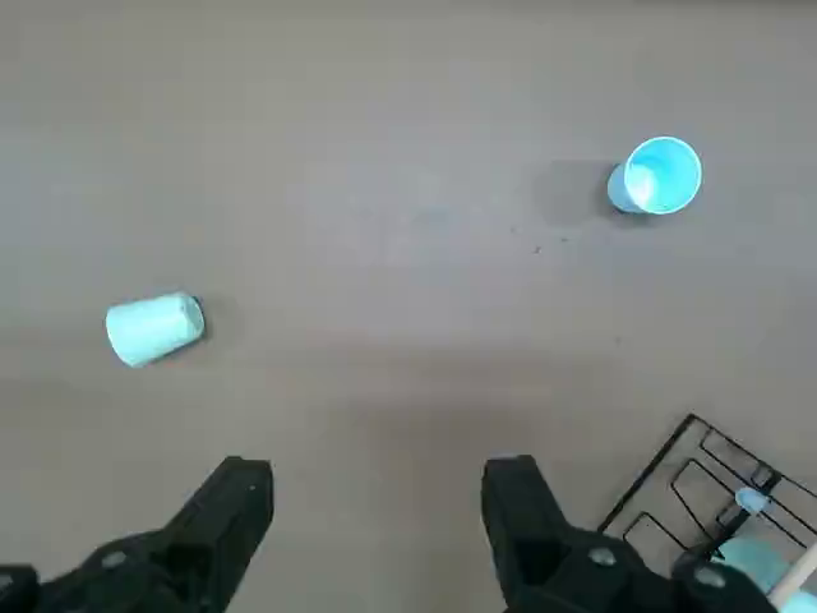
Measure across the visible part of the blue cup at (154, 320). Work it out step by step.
Physical size ~ 6.6 cm
Edges: (149, 300), (163, 355)
Size in pixels = sqrt((163 - 149)**2 + (355 - 300)**2) = 57 px
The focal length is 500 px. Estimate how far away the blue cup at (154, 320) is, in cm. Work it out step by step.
Distance from the camera = focal length * physical size / size in pixels = 500 * 6.6 / 57 = 57.9 cm
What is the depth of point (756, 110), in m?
0.565
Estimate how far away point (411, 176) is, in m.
0.586
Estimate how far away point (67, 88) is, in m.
0.592
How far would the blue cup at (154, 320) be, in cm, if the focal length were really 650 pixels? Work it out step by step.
Distance from the camera = focal length * physical size / size in pixels = 650 * 6.6 / 57 = 75.3 cm
